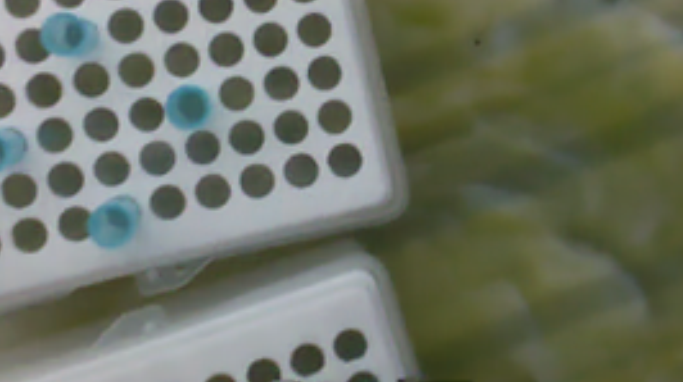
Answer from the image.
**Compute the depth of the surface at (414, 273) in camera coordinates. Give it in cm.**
Estimated at 33.0cm.

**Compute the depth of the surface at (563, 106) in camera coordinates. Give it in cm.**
Estimated at 32.7cm.

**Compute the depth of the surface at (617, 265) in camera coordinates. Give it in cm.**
Estimated at 33.3cm.

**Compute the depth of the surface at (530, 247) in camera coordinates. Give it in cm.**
Estimated at 33.1cm.

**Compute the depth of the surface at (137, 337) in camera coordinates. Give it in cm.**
Estimated at 28.0cm.

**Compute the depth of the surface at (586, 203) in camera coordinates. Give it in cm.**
Estimated at 33.1cm.

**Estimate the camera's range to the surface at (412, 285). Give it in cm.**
Approximately 33.1cm.

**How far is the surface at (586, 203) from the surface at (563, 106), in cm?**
I'd say 2.9cm.

